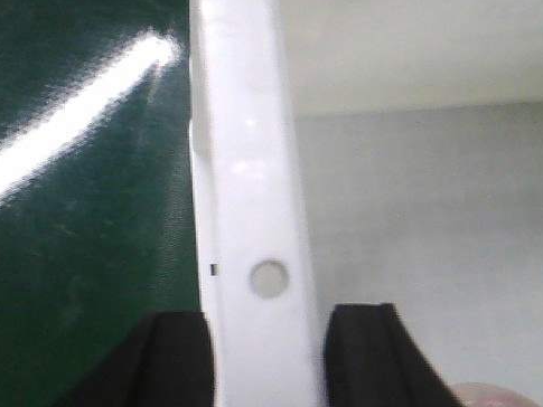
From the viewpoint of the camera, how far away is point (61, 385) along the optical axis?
29.0 cm

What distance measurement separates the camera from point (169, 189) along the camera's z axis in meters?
0.331

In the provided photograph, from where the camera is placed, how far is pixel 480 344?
0.317 m

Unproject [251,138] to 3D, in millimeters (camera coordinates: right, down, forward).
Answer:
(-4, -13, 108)

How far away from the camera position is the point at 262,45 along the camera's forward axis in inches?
4.48

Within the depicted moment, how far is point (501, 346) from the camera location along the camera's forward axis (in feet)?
1.043

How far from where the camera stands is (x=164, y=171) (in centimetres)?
33.3

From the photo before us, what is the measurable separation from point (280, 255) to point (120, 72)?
0.282 metres

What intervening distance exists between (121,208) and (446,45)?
198 millimetres

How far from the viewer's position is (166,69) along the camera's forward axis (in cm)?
35.4

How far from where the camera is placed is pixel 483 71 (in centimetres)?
31.3

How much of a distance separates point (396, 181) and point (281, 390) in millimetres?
261

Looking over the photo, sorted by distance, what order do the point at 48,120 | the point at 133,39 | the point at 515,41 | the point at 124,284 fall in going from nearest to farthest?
the point at 515,41 → the point at 124,284 → the point at 48,120 → the point at 133,39

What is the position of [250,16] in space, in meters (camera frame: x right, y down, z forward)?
(-0.004, -0.039, 0.115)

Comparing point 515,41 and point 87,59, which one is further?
point 87,59

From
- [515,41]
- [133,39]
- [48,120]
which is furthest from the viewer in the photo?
[133,39]

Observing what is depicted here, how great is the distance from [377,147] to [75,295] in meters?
0.197

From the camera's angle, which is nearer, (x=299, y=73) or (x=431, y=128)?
(x=299, y=73)

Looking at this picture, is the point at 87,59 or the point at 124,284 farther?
the point at 87,59

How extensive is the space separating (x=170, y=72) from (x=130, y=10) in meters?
0.052

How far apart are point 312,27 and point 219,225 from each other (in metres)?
0.172

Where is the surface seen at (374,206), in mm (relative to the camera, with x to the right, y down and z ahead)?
(62, 2, 334)

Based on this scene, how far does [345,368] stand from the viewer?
0.088m
